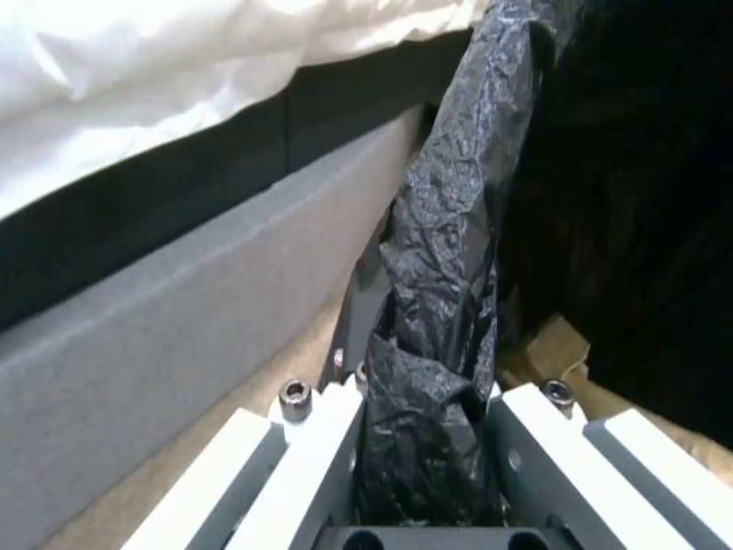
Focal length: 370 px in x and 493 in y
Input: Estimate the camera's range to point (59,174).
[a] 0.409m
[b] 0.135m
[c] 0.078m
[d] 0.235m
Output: d
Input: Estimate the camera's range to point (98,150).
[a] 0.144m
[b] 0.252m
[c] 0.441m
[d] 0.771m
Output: b
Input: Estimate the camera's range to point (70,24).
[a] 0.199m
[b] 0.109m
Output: a
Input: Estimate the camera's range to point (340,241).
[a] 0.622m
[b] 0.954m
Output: a
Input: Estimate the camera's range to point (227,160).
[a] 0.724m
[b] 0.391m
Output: b
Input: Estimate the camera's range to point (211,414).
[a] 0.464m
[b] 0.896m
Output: a
